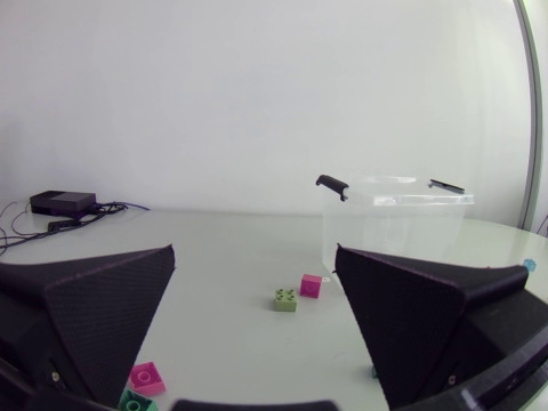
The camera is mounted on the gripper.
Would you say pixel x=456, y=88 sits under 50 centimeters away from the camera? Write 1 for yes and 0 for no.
0
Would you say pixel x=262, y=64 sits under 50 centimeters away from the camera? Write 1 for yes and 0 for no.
0
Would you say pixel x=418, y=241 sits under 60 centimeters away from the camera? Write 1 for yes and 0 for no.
1
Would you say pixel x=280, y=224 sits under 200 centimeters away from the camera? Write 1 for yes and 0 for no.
1
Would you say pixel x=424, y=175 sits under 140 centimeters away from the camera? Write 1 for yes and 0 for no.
1
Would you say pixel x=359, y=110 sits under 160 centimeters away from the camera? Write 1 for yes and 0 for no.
1
